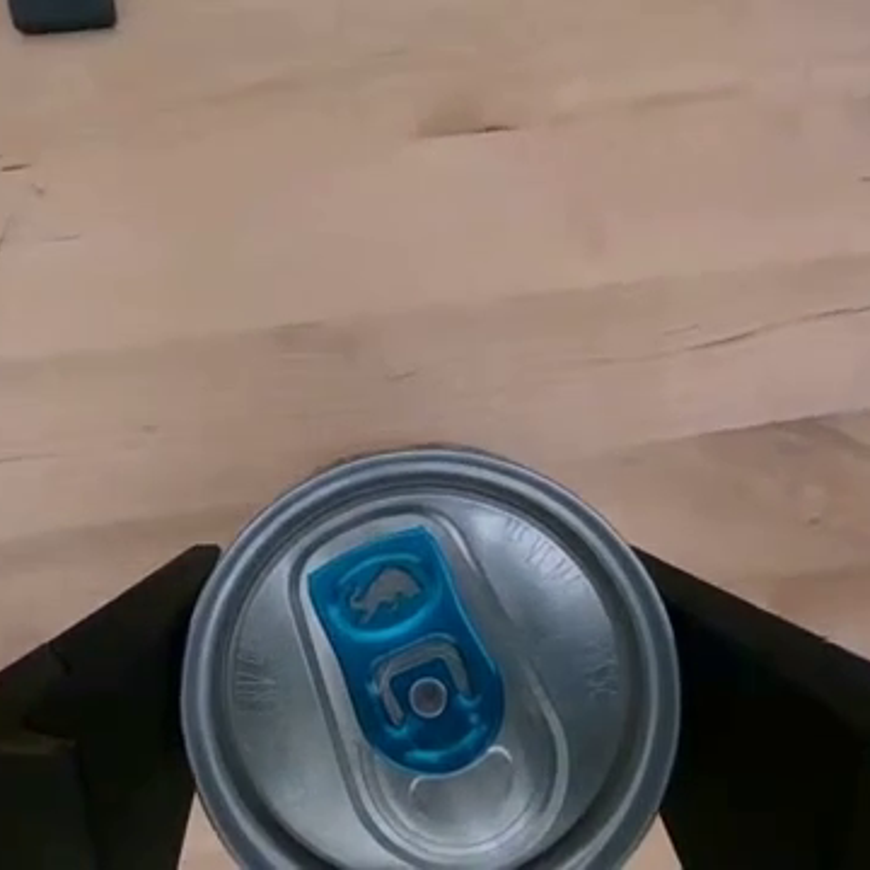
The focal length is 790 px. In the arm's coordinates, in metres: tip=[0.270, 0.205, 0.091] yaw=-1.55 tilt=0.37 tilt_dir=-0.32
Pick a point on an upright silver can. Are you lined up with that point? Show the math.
Upright silver can: pixel (426, 658)
Going straight down, the gripper lands at: (419, 571)
Offset right in the image ≈ -0.007 m
Offset up in the image ≈ -0.003 m
Image right, in the arm's axes = (cos(yaw), sin(yaw)) = (cos(-1.55), sin(-1.55)) = (0.021, -1.000)
Image up, in the arm's axes = (-sin(yaw), cos(yaw)) = (1.000, 0.021)
Move = offset right × image right + offset up × image up = -0.007 × (0.021, -1.000) + (-0.003) × (1.000, 0.021) = (-0.003, 0.007) m
Target = tip + move = (0.270, 0.205) + (-0.003, 0.007) = (0.267, 0.212) m
Distance to move = √((-0.003)² + 0.007²) = 0.008 m
Lined up (within 0.02 m)? 0.008 < 0.02, so yes
